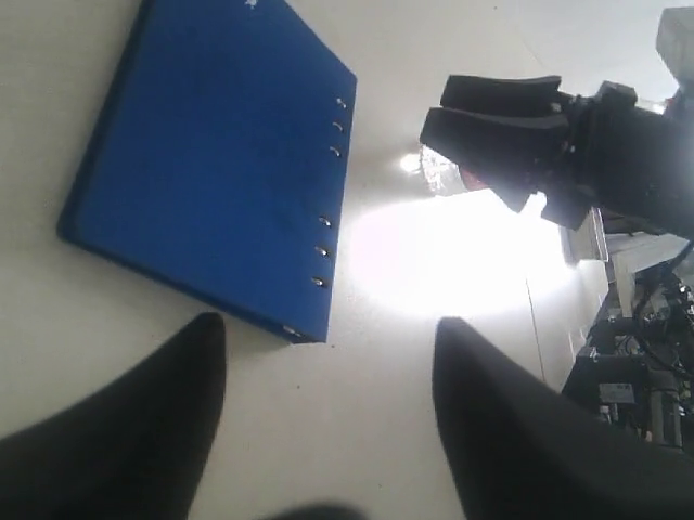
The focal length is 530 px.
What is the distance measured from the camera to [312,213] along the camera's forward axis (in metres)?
0.304

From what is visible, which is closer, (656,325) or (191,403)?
(191,403)

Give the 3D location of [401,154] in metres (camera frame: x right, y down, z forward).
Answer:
(0.051, -0.073, 0.478)

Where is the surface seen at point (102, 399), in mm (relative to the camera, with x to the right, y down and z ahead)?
(-34, 23, 76)

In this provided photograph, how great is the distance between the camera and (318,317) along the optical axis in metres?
0.290

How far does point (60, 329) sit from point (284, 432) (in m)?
0.136

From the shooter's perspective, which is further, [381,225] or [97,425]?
[381,225]

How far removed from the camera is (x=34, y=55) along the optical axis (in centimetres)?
19.8

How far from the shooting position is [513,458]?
82mm

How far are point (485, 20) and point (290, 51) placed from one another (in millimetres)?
626

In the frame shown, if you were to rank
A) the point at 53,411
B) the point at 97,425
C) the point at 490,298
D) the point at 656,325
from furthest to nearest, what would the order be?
the point at 656,325, the point at 490,298, the point at 53,411, the point at 97,425

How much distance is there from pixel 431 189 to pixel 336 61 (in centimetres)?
20.2

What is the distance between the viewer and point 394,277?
0.425 metres

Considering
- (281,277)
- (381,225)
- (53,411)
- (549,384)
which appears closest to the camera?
(53,411)

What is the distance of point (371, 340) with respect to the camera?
14.90 inches

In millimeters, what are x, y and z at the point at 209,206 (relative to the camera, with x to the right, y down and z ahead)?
(-61, -13, 239)

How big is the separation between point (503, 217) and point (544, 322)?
0.226 metres

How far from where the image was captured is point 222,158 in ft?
0.822

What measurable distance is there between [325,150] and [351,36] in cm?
15.0

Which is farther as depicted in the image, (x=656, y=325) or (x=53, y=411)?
(x=656, y=325)

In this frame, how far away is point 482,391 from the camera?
0.095 metres

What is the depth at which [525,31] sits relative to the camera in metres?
1.075

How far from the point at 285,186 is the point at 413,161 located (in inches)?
9.33
